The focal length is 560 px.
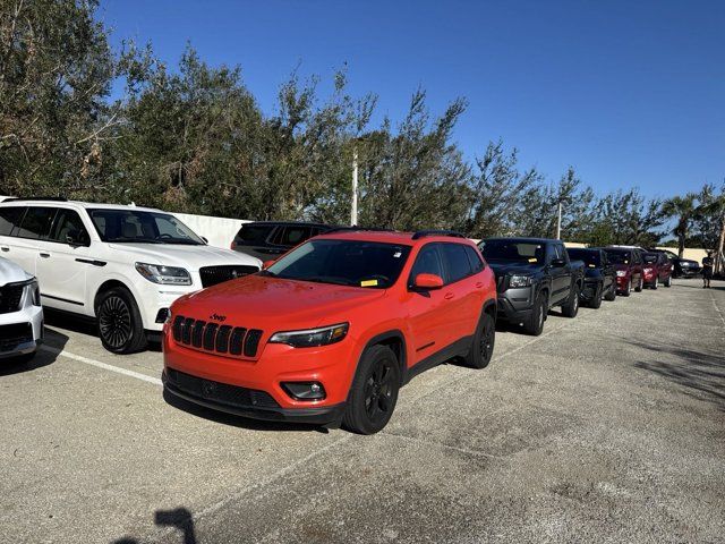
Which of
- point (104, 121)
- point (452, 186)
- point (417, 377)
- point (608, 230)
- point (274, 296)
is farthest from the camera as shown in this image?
point (608, 230)

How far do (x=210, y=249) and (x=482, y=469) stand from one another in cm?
502

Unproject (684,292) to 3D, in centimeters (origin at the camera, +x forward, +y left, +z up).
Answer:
(2267, -1314, -85)

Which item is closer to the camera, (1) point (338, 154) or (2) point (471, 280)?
(2) point (471, 280)

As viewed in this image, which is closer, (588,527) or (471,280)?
(588,527)

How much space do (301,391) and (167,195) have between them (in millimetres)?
19841

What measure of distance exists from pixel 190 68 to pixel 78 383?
59.5 ft

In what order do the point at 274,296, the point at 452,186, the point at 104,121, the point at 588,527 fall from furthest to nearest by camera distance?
the point at 452,186 → the point at 104,121 → the point at 274,296 → the point at 588,527

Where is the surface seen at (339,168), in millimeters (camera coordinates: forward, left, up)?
(20047, 837, 3738)

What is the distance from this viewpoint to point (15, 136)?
538 inches

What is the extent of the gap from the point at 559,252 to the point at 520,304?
272 centimetres

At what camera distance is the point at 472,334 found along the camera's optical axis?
21.7 feet

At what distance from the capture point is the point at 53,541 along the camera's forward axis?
291cm

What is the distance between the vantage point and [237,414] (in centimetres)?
406

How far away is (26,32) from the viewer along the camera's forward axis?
14.6 meters

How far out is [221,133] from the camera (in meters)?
21.7

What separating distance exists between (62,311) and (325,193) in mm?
14049

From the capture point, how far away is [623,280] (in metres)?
18.4

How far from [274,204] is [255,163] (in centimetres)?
172

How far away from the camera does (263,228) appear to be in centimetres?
1220

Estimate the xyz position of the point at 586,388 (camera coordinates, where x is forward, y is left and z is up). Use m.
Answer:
(6.43, -2.59, -1.34)

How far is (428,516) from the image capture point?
3334 mm

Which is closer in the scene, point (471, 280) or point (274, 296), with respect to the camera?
point (274, 296)
